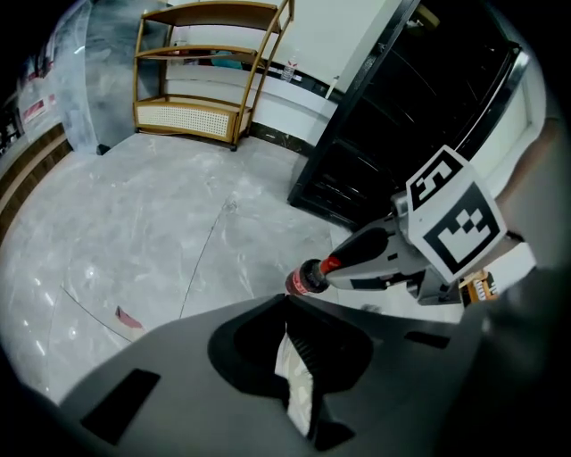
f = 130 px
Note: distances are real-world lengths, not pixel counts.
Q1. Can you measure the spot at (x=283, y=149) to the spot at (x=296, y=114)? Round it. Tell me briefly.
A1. Roughly 24 cm in a straight line.

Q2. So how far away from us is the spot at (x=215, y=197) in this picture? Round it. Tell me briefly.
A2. Roughly 43 cm.

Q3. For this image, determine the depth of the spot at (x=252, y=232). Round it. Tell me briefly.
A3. Maybe 40 cm.

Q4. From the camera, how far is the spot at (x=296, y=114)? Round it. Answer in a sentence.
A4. It's 70 cm away.

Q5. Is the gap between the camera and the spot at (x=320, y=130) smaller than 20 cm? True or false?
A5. false

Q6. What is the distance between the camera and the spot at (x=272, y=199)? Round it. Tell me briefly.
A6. 52 cm or so.

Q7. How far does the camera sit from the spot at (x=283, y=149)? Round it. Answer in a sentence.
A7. The depth is 85 cm.

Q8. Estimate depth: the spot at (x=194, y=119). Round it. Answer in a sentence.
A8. The depth is 47 cm.

